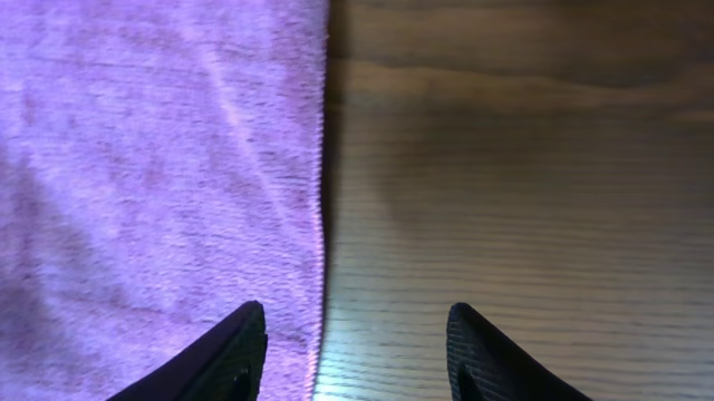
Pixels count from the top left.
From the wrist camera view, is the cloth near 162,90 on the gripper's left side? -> yes
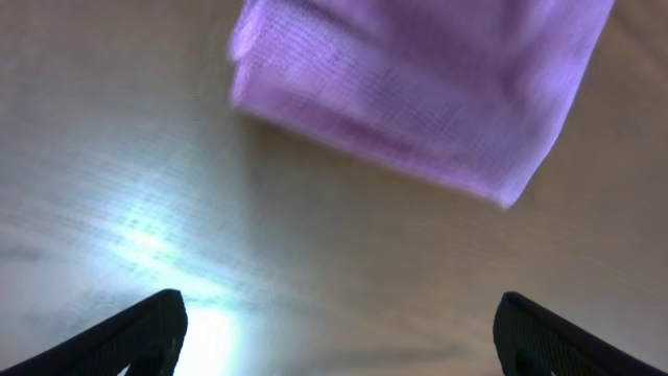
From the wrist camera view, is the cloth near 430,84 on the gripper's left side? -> no
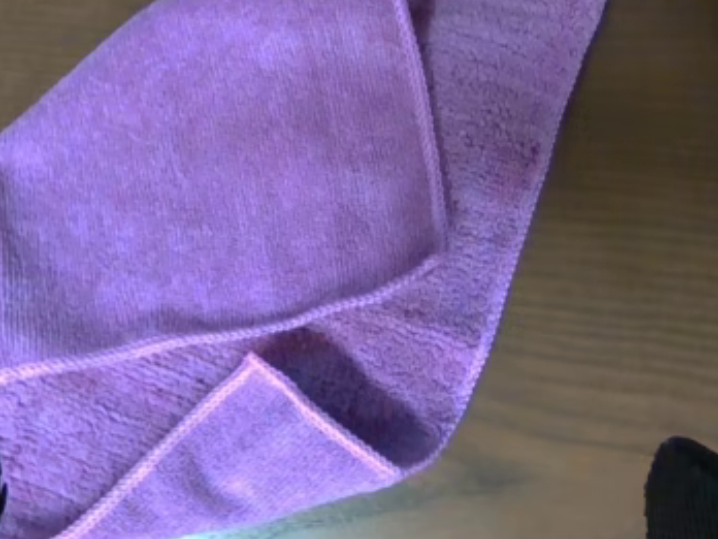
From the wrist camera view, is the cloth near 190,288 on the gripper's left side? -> yes
